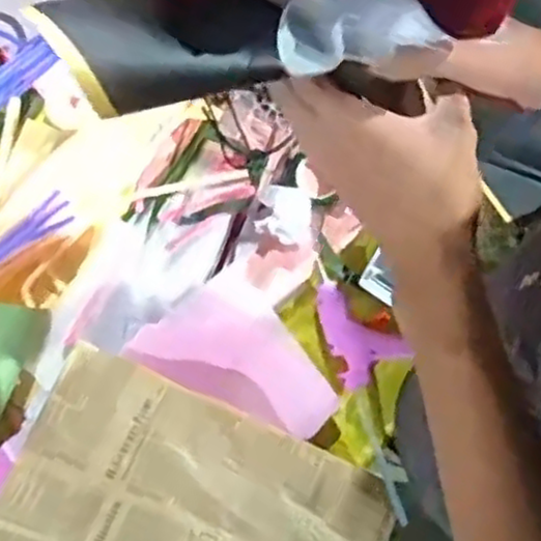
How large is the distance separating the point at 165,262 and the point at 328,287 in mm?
165

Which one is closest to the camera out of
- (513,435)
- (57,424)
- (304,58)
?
(304,58)

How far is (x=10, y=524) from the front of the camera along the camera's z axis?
72.3 cm

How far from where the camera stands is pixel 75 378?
2.321 ft

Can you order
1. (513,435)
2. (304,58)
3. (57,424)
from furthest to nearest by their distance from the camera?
(57,424)
(513,435)
(304,58)

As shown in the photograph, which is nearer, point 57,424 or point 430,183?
point 430,183

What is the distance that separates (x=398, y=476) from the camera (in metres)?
0.753

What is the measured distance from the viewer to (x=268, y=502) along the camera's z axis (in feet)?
2.435

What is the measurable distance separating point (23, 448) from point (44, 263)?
169 mm

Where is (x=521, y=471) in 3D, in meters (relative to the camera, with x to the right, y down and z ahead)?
(0.127, 0.099, 0.388)

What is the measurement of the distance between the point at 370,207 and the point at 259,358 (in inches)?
13.47

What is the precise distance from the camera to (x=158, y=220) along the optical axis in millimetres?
771

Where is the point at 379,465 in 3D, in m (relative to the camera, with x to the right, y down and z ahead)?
(0.108, 0.184, 0.755)

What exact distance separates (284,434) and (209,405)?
76mm

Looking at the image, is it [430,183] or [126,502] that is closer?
[430,183]

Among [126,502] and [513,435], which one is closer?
[513,435]

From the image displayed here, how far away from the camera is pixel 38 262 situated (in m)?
0.763

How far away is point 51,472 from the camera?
2.381 ft

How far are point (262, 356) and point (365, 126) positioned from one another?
1.241 ft

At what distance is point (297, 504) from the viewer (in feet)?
2.428

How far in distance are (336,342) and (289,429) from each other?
0.091 meters

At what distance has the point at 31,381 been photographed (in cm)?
77.3

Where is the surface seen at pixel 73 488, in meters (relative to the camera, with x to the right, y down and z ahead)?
(-0.176, 0.191, 0.732)
